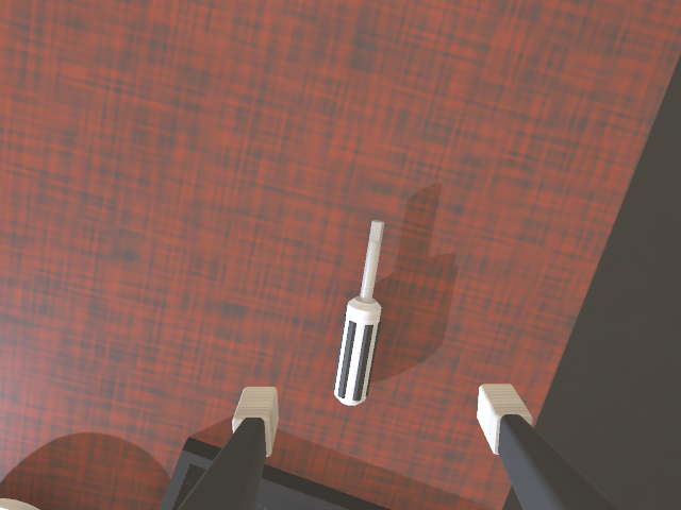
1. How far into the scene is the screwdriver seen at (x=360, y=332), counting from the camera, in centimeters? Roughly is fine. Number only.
24
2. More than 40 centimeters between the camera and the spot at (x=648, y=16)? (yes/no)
No
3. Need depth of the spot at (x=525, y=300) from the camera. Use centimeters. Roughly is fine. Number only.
25
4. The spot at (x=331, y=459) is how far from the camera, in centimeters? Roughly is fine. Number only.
28
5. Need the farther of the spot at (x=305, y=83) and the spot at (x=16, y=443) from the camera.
spot at (x=16, y=443)
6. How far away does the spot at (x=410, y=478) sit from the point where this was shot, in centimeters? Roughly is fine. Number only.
28
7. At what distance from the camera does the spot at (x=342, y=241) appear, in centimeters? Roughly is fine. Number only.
25
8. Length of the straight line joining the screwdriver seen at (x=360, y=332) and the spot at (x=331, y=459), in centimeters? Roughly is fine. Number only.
9
